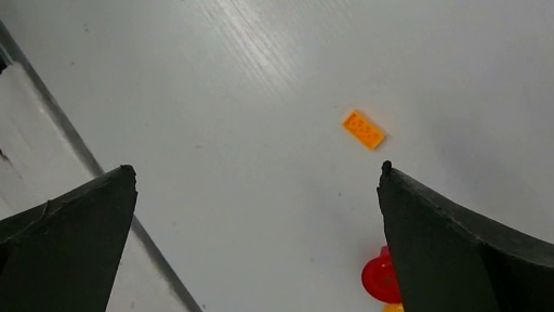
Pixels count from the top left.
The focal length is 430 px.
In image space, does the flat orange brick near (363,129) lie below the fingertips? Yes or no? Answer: No.
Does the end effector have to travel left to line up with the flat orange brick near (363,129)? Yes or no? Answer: No.
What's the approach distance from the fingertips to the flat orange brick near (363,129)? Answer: 5.2 inches along the approach axis.
